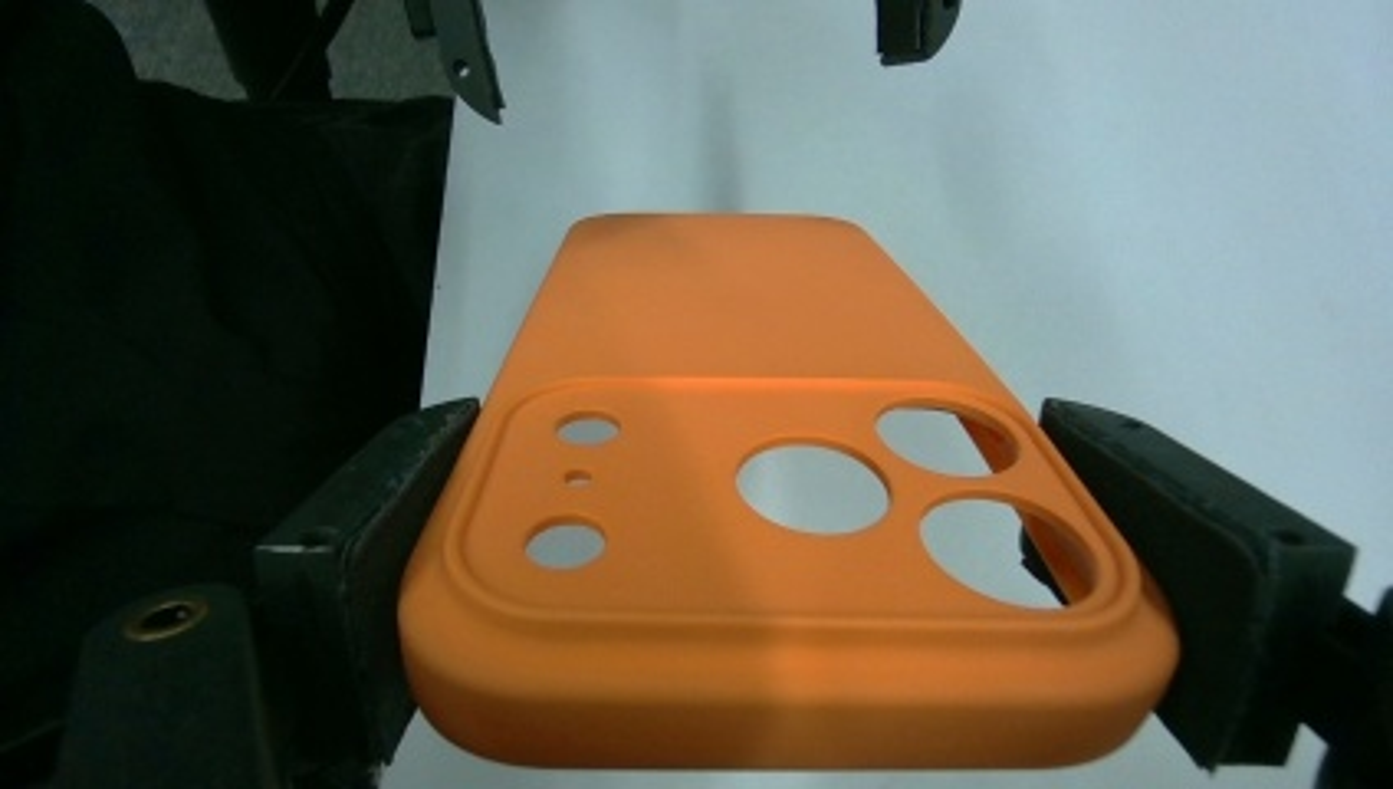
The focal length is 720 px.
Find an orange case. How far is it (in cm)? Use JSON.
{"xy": [747, 645], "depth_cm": 5.9}
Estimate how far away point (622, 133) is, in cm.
27.2
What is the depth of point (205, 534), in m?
0.236
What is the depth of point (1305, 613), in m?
0.061
